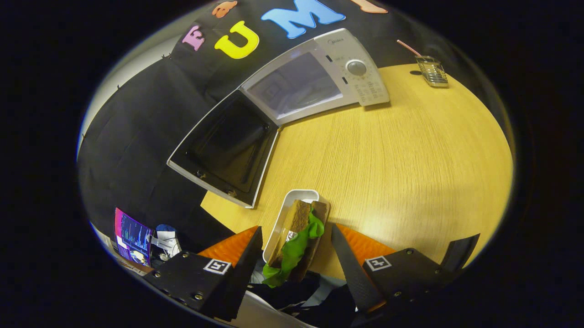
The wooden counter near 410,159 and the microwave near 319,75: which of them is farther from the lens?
The farther one is the microwave.

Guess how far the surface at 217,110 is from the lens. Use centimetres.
Close to 31.3 centimetres.

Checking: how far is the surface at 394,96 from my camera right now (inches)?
Maybe 12.2 inches.

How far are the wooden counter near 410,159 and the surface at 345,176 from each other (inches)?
~5.3 inches

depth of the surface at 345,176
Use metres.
The depth is 0.279 metres.

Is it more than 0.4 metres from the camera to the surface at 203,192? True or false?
True

